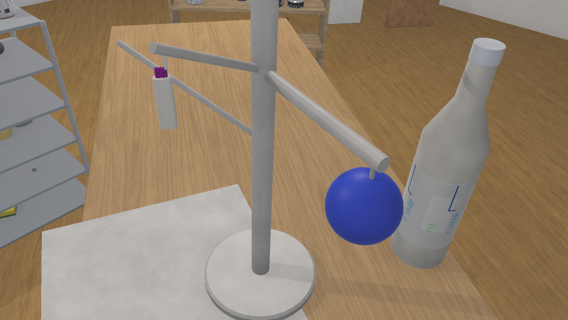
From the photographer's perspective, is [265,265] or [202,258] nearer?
[265,265]

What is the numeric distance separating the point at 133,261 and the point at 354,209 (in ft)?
1.254

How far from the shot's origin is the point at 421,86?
8.004 feet

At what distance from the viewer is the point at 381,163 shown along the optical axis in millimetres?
277

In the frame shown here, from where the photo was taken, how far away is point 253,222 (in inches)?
19.12

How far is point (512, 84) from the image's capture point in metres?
2.502

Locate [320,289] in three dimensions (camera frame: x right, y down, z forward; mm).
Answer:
(46, 164, 542)

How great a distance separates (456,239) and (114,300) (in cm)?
131.0

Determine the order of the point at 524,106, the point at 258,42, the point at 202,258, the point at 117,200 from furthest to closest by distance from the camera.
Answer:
the point at 524,106, the point at 117,200, the point at 202,258, the point at 258,42

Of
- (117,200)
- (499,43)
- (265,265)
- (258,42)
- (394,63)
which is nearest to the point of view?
(258,42)

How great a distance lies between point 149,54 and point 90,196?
508mm

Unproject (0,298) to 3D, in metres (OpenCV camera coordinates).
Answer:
(-0.839, 0.409, 1.268)

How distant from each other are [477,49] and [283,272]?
33.7cm

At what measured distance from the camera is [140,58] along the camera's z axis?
41.6 centimetres

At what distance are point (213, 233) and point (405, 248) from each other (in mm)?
264

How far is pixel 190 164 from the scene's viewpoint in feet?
2.386

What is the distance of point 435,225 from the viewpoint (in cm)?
52.3

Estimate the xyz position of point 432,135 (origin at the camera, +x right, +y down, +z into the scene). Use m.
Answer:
(0.165, -0.027, 0.476)

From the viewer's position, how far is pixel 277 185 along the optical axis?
69.4 centimetres

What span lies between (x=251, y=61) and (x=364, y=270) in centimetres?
33.5

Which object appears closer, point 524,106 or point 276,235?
point 276,235

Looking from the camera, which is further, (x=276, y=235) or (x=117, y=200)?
(x=117, y=200)

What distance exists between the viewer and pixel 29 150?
54.27 inches
